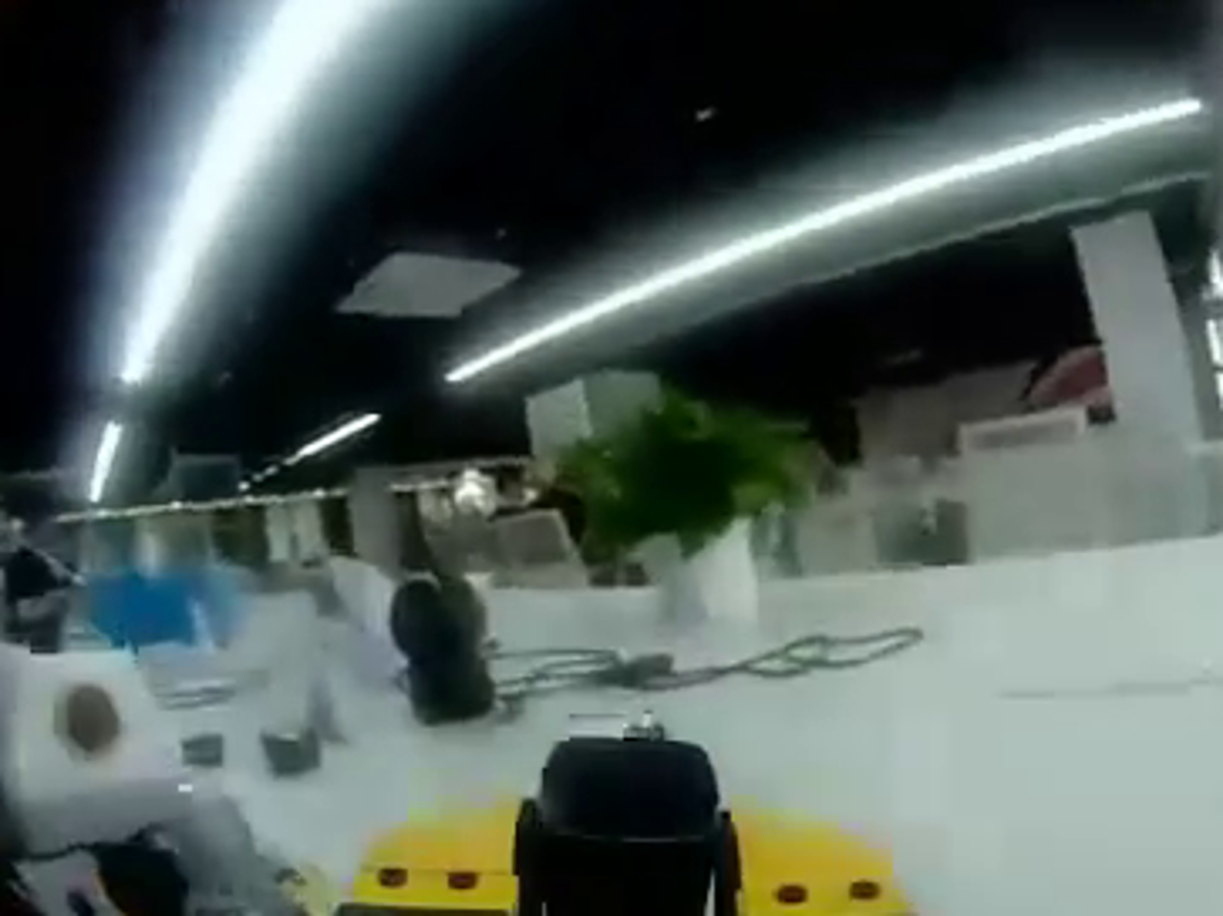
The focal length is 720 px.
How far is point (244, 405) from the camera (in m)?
4.940
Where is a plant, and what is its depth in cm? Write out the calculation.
Position in the image: (685, 469)
Endpoints: (586, 517), (779, 421)
Size in the image = sqrt((779 - 586)^2 + (517 - 421)^2) = 216 px
True size ≈ 28.1 cm
Depth = focal length * true size / size in the image = 720 * 28.1 / 216 = 93.7 cm
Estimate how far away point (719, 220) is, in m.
3.923
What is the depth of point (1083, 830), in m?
0.242
